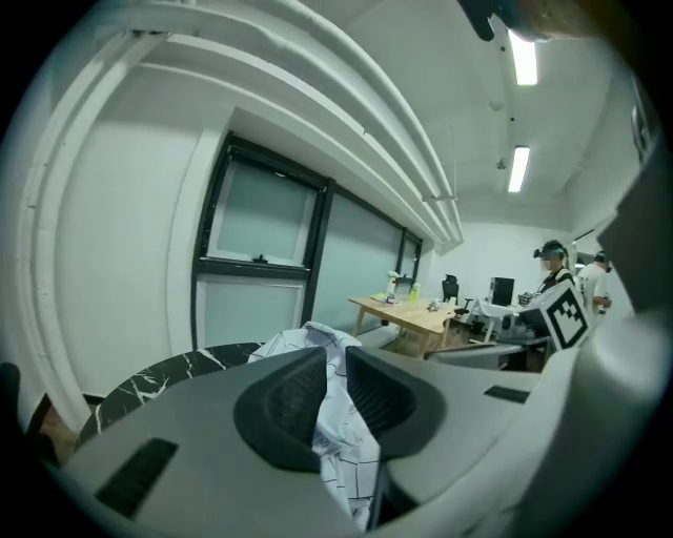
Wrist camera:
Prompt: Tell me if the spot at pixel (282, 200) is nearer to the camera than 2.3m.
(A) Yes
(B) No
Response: A

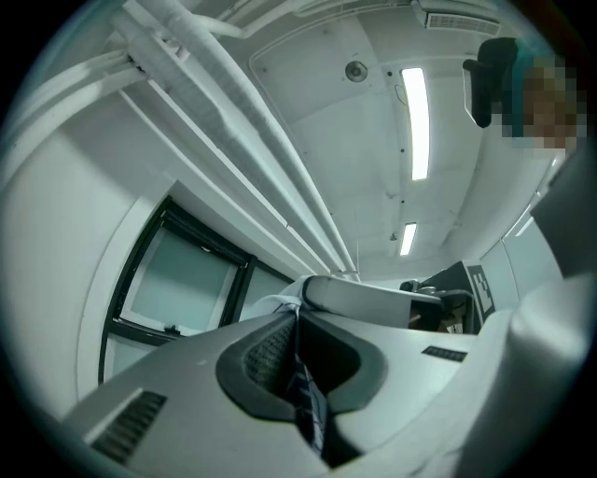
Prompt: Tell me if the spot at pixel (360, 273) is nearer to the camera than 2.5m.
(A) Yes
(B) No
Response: B

